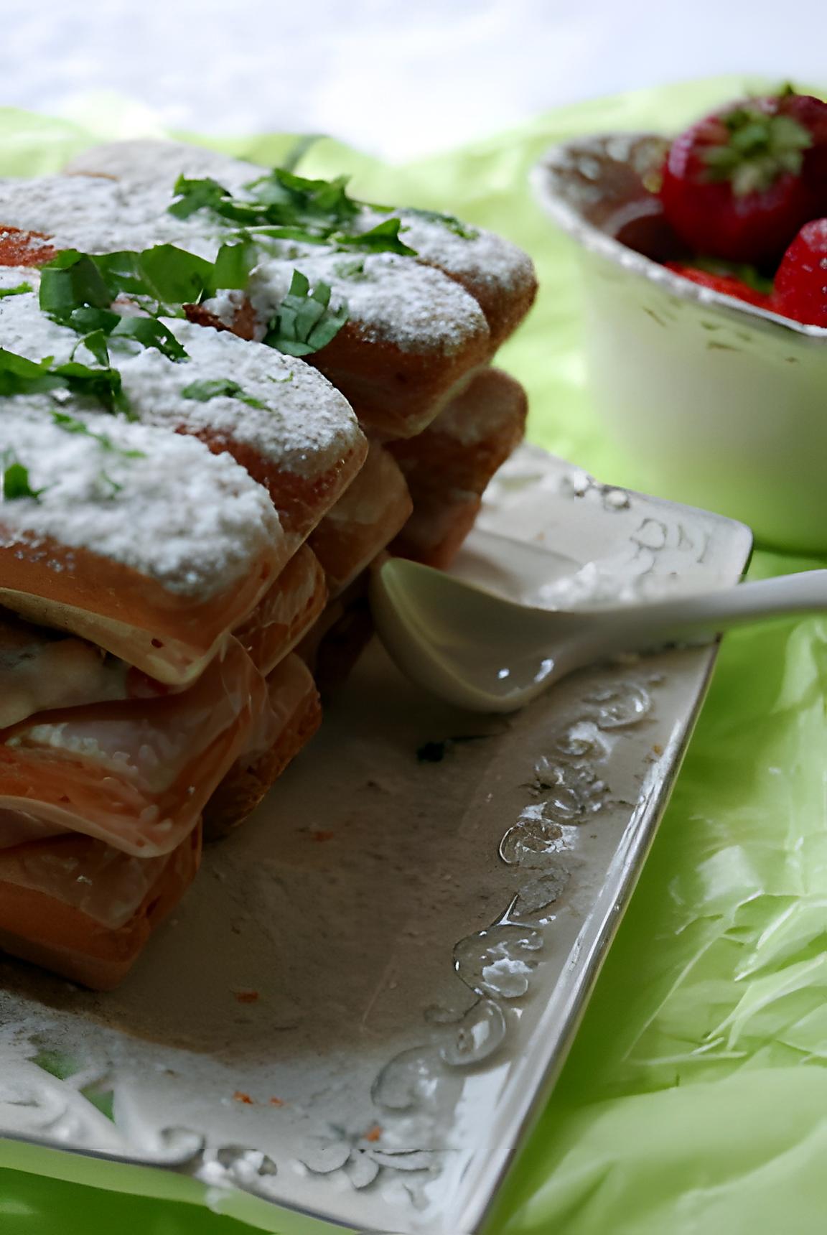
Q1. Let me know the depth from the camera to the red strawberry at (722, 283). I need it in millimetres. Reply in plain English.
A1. The red strawberry at (722, 283) lies at roughly 449 mm from the camera.

